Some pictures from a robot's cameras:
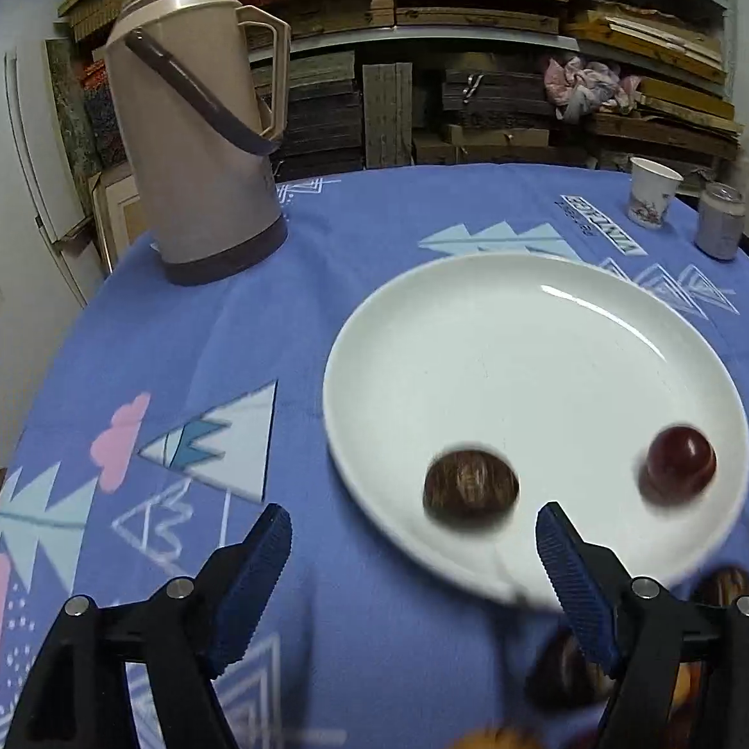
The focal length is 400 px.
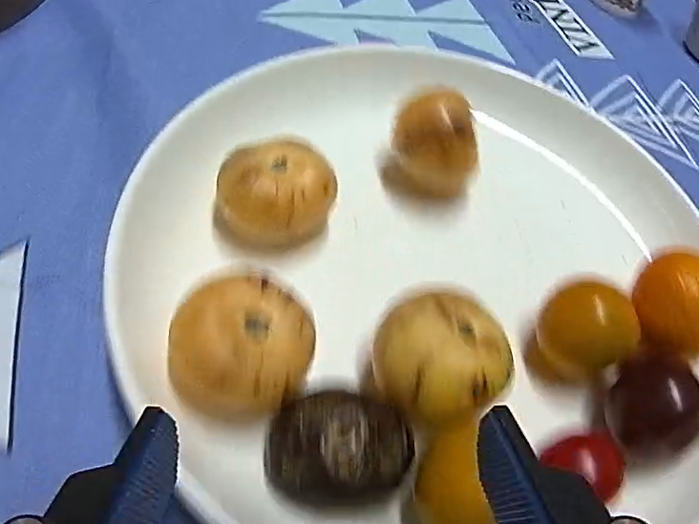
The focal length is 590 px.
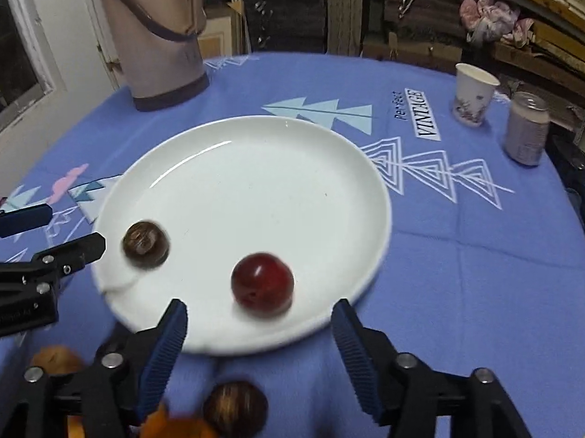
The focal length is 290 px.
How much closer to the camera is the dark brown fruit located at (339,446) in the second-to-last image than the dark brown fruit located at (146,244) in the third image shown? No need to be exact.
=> 6 cm
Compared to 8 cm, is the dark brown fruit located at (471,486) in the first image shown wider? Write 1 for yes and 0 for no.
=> 0
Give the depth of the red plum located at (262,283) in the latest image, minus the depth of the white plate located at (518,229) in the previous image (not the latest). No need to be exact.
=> -9 cm
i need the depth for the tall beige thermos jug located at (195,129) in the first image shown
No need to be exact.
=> 25 cm
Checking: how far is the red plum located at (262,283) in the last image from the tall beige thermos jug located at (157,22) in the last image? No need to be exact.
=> 42 cm
